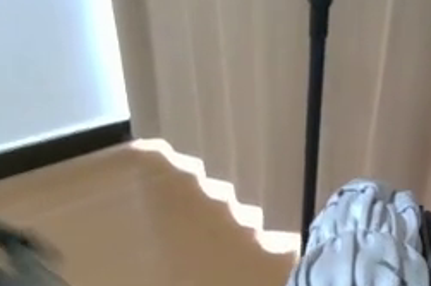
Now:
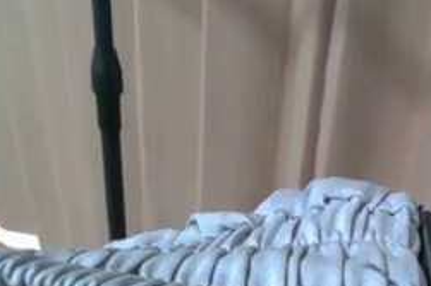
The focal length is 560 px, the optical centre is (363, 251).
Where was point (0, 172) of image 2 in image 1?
[189, 95]
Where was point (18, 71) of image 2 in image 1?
[215, 1]
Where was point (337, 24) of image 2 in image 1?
out of view
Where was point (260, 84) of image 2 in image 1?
out of view
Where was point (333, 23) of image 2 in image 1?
out of view
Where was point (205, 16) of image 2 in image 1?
out of view
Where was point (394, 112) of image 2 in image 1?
out of view
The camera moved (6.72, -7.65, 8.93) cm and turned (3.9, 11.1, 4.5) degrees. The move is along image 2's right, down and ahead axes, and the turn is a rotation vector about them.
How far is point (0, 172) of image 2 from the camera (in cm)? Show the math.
Match in image 1: (189, 95)
Lens distortion: too large to triangulate
Depth ≈ 115.5 cm
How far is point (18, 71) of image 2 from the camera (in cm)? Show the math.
Match in image 1: (215, 1)
Lens distortion: too large to triangulate
Depth ≈ 97.9 cm
